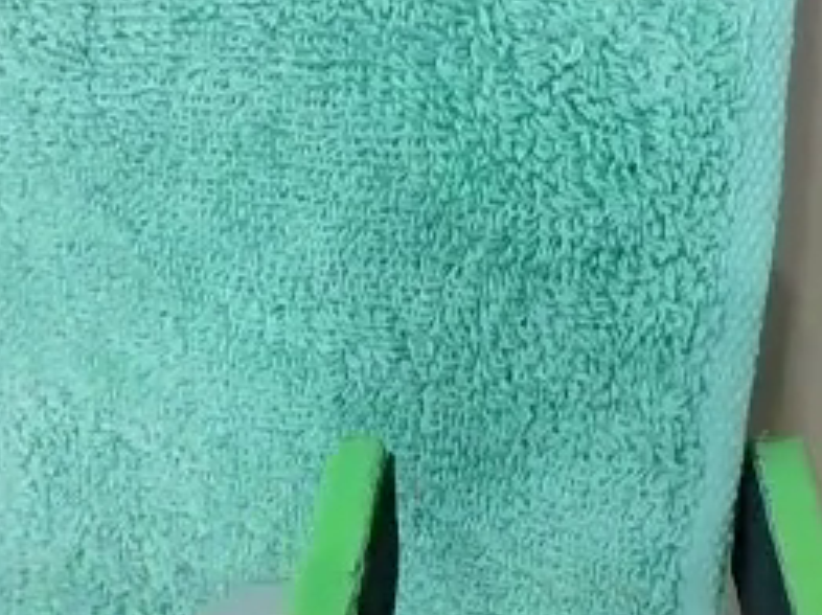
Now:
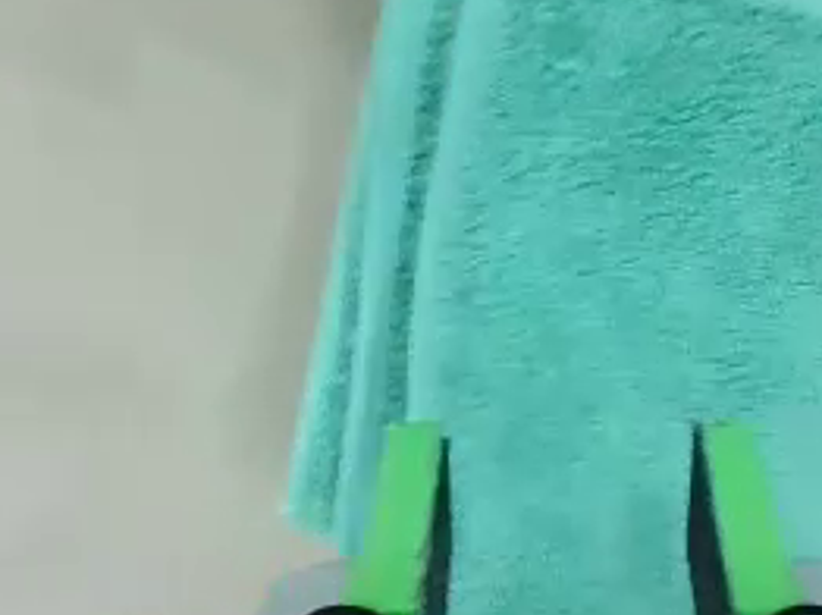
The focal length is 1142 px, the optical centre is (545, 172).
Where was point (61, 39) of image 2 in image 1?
out of view
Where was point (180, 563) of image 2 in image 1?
out of view
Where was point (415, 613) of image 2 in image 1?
on the gripper
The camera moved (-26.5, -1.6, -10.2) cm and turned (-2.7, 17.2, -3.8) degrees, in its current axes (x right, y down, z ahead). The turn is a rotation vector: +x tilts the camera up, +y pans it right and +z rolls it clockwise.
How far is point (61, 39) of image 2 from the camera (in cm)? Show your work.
In image 1: out of view, so can't triangulate
Estimated depth ~ 22.3 cm
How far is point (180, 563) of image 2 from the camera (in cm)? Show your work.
In image 1: out of view, so can't triangulate
Estimated depth ~ 25.5 cm
